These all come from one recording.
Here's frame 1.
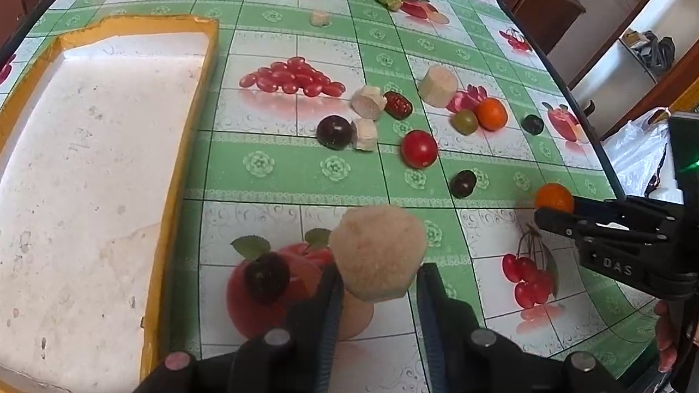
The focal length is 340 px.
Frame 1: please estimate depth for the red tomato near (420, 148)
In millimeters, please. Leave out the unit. 263
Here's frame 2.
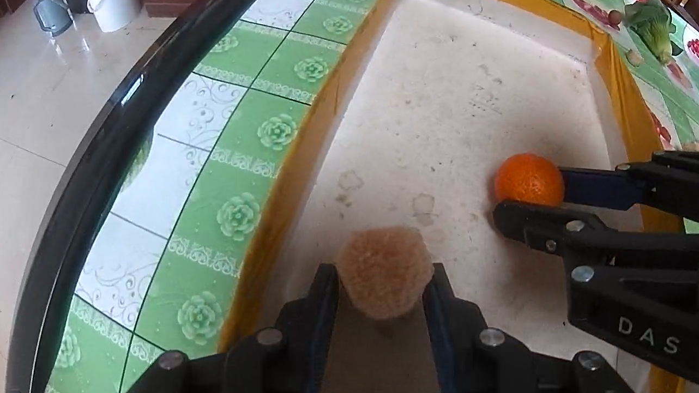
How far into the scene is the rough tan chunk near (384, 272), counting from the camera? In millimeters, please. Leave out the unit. 101
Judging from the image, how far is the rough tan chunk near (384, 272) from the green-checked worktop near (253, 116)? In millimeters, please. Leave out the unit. 113
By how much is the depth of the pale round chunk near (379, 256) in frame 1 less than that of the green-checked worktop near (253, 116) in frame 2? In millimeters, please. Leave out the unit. 55
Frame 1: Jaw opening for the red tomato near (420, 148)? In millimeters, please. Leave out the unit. 31
